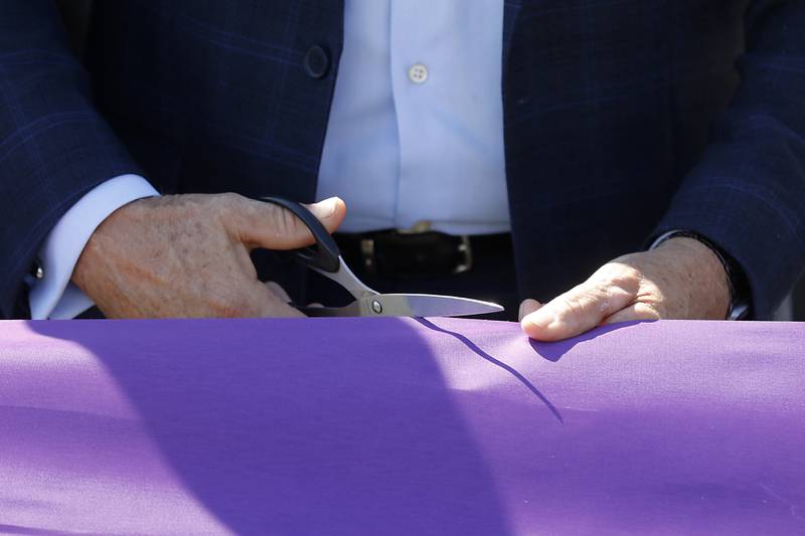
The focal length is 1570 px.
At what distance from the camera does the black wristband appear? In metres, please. 0.926 meters
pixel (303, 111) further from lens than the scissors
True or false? true
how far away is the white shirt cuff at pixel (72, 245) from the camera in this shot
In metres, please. 0.898 meters
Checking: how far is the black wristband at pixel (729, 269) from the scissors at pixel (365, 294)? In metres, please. 0.226 meters
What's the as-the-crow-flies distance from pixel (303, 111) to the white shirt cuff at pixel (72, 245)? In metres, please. 0.186 meters
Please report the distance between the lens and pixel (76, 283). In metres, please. 0.915 meters
